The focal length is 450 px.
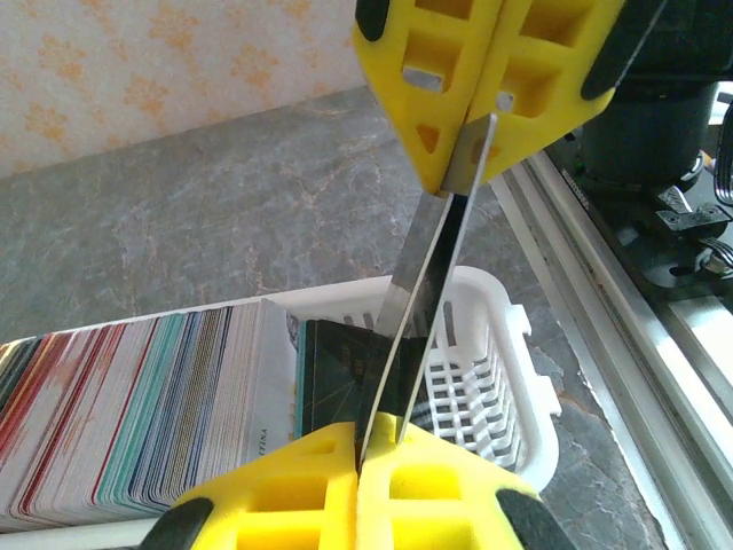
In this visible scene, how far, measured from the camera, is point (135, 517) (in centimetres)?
15.3

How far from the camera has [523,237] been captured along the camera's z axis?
287 millimetres

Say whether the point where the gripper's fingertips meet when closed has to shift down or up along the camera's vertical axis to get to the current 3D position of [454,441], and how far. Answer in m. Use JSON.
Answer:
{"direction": "down", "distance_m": 0.035}

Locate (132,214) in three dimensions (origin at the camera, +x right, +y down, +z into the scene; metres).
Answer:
(-0.206, -0.055, 0.405)

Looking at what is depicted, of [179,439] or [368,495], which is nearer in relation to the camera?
[368,495]

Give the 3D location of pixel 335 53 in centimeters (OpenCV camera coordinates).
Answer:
(-3.0, -26.2, 52.7)

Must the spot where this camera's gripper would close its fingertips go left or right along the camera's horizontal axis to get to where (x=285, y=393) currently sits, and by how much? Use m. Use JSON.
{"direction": "left", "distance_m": 0.031}

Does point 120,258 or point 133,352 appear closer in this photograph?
point 133,352

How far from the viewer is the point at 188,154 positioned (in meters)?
0.477

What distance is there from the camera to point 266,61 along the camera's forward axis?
1.740 ft

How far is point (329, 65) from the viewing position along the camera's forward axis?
536mm

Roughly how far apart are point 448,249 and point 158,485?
13.5cm

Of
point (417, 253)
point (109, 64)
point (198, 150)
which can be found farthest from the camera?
point (109, 64)

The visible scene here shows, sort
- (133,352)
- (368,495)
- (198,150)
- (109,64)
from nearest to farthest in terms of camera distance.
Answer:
(368,495) → (133,352) → (198,150) → (109,64)

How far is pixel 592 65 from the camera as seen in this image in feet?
0.271

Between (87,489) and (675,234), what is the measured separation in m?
0.287

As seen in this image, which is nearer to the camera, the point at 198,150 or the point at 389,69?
the point at 389,69

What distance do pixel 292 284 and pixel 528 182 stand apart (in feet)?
0.611

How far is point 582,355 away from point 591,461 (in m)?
0.060

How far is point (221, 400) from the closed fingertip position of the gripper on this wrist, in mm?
93

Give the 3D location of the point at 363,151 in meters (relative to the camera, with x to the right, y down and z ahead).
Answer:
(0.002, -0.108, 0.393)

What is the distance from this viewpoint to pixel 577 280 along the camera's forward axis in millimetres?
254

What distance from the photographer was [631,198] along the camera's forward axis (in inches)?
10.26

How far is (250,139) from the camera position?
18.44 inches

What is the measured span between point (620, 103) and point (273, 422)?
0.229m

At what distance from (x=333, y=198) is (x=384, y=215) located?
0.052m

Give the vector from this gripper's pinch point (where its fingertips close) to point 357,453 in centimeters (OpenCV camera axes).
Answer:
(-0.2, -0.5, -1.8)
